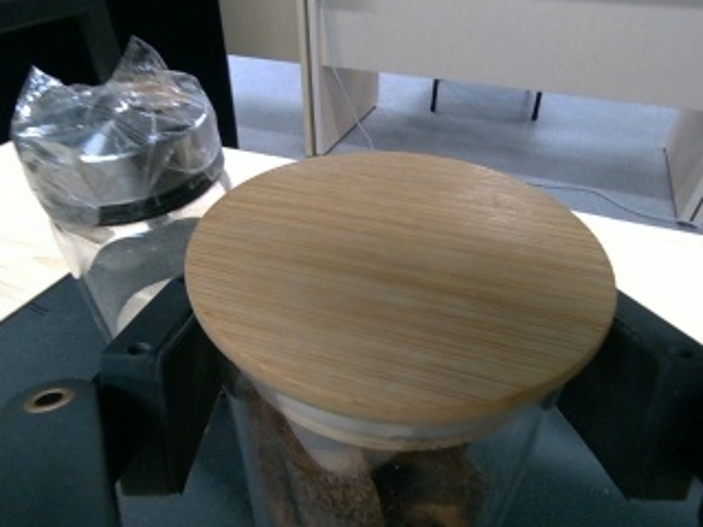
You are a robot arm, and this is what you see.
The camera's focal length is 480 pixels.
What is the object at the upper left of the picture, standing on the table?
A clear jar wrapped in plastic
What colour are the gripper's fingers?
The gripper's fingers are black.
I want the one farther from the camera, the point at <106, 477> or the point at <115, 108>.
the point at <115, 108>
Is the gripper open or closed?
The gripper is open, with its fingers apart on either side of a jar.
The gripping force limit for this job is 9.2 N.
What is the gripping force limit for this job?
The gripping force limit is 9.2 N.
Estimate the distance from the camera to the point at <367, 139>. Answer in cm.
~185.5 cm
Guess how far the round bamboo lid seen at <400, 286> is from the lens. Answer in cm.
~6.0 cm
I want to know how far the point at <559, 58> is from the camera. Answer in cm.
~128.1 cm
